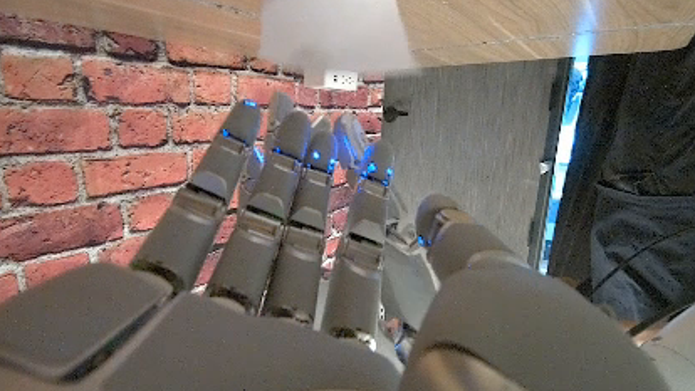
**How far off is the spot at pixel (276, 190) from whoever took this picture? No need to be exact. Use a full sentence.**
The camera is separated from the spot at pixel (276, 190) by 13 centimeters.

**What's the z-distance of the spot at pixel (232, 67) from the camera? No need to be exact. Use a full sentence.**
The spot at pixel (232, 67) has a depth from the camera of 80 centimeters.

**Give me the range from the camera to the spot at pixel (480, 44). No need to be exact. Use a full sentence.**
The spot at pixel (480, 44) is at a depth of 67 centimeters.

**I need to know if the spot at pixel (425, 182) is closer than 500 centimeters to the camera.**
Yes

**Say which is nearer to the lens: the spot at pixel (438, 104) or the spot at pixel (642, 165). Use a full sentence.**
In the comparison between the spot at pixel (438, 104) and the spot at pixel (642, 165), the closer to the camera is the spot at pixel (642, 165).

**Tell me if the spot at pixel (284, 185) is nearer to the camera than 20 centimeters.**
Yes

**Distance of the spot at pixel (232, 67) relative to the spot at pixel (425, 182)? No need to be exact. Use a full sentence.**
The vector from the spot at pixel (425, 182) to the spot at pixel (232, 67) has a length of 175 centimeters.

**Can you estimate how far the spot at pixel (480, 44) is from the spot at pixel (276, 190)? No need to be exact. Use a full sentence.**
A straight line from the spot at pixel (276, 190) to the spot at pixel (480, 44) would be 64 centimeters long.

